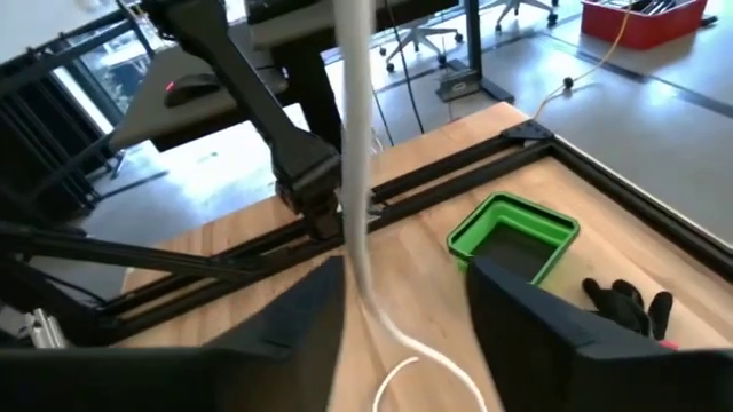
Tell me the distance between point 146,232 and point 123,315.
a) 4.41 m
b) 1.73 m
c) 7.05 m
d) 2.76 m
b
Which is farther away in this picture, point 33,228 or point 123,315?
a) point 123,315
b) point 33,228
a
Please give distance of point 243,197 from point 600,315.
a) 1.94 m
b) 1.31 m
a
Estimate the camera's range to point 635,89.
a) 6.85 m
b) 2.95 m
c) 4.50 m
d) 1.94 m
d
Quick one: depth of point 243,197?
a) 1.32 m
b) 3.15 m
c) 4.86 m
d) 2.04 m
d
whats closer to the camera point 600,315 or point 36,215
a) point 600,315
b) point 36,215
a
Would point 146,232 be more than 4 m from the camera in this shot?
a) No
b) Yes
a
